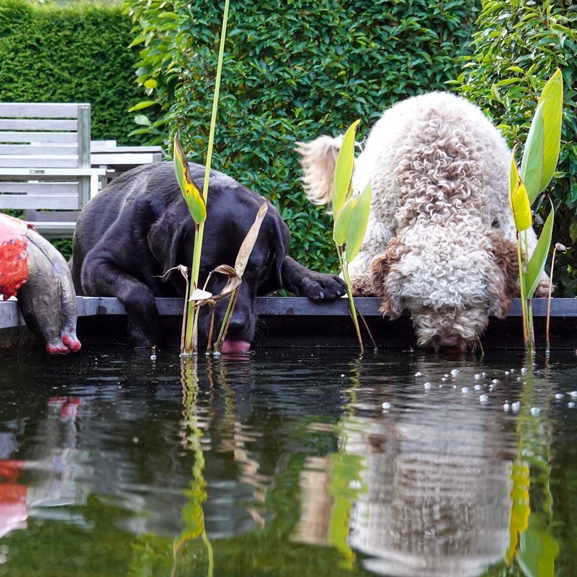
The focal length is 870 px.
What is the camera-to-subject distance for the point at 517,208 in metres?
4.02

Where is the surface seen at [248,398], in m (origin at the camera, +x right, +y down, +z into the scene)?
(-0.12, 0.32, 2.51)

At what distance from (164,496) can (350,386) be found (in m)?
1.49

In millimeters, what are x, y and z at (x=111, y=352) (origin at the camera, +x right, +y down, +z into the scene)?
(-815, 294, 3998)

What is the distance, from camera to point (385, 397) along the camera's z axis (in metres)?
2.60

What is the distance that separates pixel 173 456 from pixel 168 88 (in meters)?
8.30

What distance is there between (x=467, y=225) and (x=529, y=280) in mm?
407

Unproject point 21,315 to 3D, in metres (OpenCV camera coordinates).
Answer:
(-1.10, 0.11, 3.57)

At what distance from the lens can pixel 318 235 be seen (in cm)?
719

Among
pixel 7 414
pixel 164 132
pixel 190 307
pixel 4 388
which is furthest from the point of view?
pixel 164 132

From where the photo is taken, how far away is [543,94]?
12.7 feet

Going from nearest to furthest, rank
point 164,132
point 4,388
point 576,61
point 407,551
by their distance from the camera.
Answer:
point 407,551 < point 4,388 < point 576,61 < point 164,132

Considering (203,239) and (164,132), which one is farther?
(164,132)

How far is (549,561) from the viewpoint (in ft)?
3.68

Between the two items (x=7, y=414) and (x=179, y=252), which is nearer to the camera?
(x=7, y=414)

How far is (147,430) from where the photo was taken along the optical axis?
198cm

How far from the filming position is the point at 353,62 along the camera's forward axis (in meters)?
7.24

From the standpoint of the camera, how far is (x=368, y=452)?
1.79 metres

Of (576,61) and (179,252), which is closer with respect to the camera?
(179,252)

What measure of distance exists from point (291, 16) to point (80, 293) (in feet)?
10.5

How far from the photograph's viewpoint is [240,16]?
7098 millimetres

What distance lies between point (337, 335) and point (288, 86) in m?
3.21

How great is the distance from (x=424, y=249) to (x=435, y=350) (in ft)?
1.63
